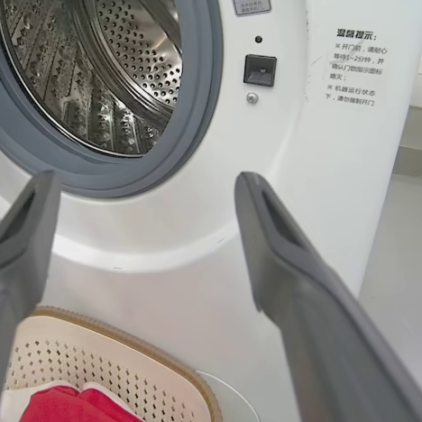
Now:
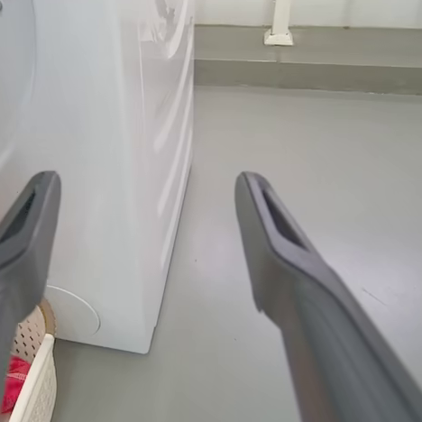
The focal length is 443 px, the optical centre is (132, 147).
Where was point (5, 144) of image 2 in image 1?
[216, 229]
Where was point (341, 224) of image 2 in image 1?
out of view
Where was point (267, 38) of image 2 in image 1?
out of view
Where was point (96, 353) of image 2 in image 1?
out of view
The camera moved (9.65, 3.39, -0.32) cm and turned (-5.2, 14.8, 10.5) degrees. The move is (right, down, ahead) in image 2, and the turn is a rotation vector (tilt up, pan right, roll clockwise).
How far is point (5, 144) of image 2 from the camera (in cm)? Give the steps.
In image 1: (216, 229)
Lens distortion: small
Without the rotation = (216, 229) rotated by (5.2, -14.8, -10.5) degrees = (110, 181)
Disparity in x = 110 - 5 = 105 px
Pixels from centre = 110 - 132 = -22 px
Depth = (focal length * move right - pixels from centre * move ahead) / disparity = (443 * 9.65 - (-22) * (-0.32)) / 105 = (4274.95 - 7.04) / 105 = 4267.91 / 105 = 40.6 cm
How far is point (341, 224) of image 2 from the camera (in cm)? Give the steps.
In image 1: out of view, so can't triangulate
Depth by eye ≈ 72.5 cm
